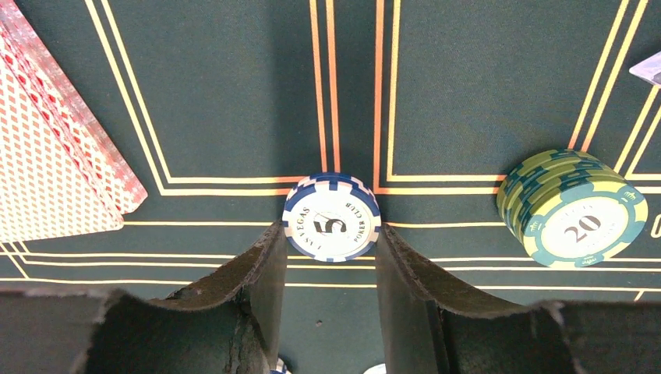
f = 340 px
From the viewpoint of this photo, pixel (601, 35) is 10 cm away.
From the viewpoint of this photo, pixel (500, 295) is 17 cm away.
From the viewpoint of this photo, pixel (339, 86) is 12 cm away.
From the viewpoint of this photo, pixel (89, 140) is 12 cm away.
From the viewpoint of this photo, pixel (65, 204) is 13 cm away.
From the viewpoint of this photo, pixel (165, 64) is 11 cm away.
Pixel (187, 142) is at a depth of 13 cm.
